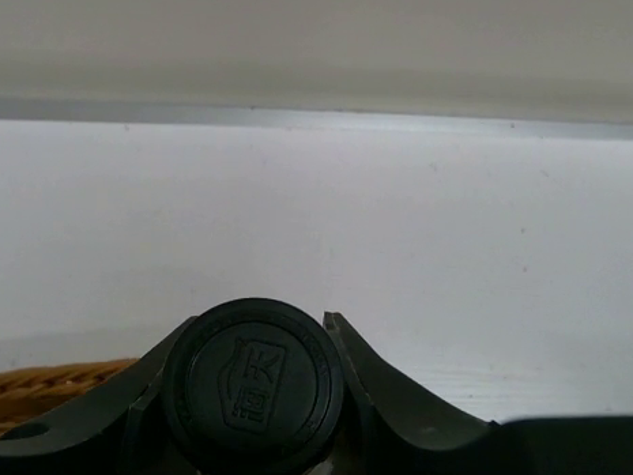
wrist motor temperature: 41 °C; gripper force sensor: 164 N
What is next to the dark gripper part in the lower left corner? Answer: An orange-brown woven item, which looks like wicker, is next to it.
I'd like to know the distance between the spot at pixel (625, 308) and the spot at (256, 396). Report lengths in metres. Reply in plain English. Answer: My estimate is 0.387 m.
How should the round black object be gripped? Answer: Evenly, from opposite sides of its rim.
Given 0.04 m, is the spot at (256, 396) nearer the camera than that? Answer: No.
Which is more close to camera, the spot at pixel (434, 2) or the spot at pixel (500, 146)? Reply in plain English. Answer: The spot at pixel (434, 2), by the look of it.
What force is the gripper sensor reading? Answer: The gripper force sensor reads 164 N.
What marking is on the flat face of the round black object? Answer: It has raised characters inside an outlined shape.
